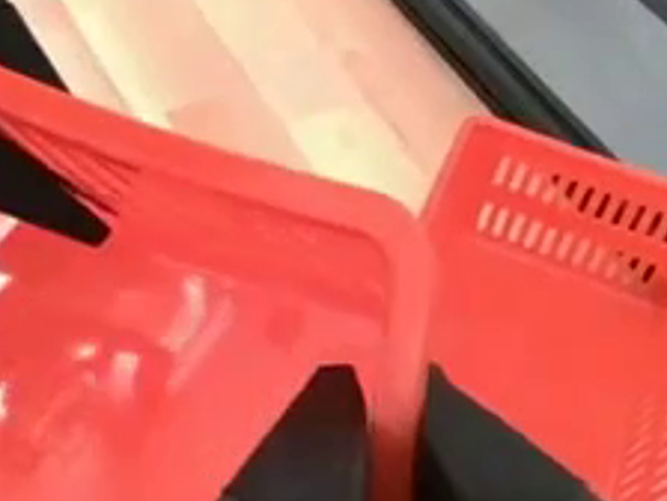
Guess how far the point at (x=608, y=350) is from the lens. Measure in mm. 385 mm
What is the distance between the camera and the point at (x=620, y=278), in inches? 15.8 in
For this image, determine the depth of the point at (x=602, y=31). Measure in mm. 2030 mm
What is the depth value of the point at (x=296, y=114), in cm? 45.9 cm
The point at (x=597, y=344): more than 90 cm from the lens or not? No
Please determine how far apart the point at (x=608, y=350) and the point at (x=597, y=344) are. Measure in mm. 5 mm
